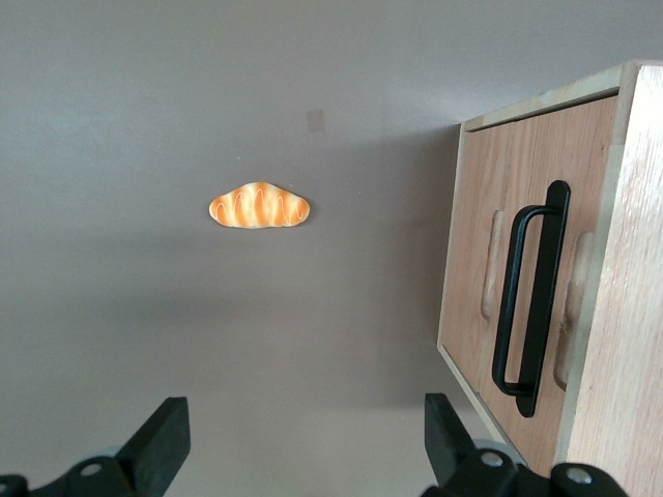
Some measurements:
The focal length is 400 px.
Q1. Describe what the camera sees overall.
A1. A small orange-and-cream striped item shaped like a croissant lies on a plain grey surface. To the right is a light wooden cabinet-like box with a black handle on its front. Two dark gripper fingers reach in from the bottom edge.

Q2. Compared with pixel (467, 357), is pixel (99, 364) farther from the camera? Return a boolean.
A2. True

Q3. which is nearer, the spot near (596, 207) or pixel (90, 177)
A3. The spot near (596, 207).

Q4. the depth at pixel (531, 27)?
A4. 538 mm.

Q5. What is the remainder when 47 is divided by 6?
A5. 5

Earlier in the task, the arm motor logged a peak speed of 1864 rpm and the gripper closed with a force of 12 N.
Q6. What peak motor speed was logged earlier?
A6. 1864 rpm

Q7. From the camera, how far is pixel (93, 75)?
A7. 537 mm.

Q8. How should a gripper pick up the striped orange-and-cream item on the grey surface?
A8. Grip gently across its narrow middle.

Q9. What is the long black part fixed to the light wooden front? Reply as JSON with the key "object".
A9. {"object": "handle"}

